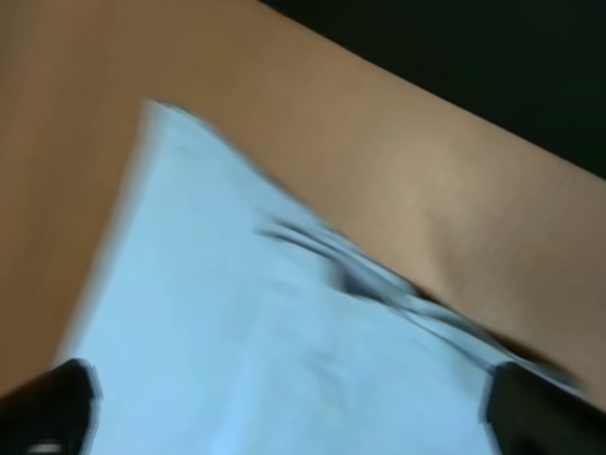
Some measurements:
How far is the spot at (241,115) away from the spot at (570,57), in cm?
19.3 centimetres
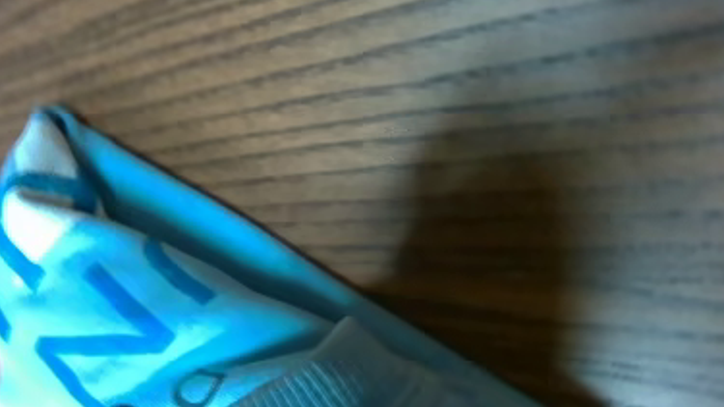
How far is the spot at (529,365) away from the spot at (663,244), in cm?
5.0 centimetres
